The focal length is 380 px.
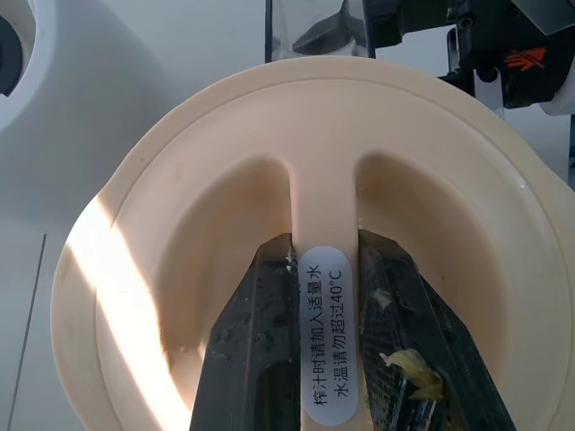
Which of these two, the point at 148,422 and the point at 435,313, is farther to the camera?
the point at 148,422

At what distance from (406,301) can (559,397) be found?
0.171ft

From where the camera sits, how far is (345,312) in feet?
0.28

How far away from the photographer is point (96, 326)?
0.311 ft

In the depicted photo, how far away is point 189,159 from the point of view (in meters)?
0.10

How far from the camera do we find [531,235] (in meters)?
0.09

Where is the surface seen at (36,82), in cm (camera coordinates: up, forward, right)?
(4.6, 13.0, -8.7)

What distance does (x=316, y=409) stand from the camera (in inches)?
3.34

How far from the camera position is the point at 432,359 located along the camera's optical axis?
0.199 ft

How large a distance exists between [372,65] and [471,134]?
32 mm

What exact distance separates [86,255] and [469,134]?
0.10 m

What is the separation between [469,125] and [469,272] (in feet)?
0.12

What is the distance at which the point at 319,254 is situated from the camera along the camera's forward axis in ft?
0.29

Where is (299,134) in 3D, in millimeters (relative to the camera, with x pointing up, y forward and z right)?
(21, 99, 3)

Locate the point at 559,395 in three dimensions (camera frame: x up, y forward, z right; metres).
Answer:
(-0.041, 0.087, 0.062)

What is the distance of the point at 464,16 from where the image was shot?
14.8 cm

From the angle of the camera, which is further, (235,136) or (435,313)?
(235,136)

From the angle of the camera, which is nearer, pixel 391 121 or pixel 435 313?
pixel 435 313

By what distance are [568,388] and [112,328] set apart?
0.358 ft

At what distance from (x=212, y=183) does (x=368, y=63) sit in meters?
0.05

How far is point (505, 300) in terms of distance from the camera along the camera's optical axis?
0.09 m
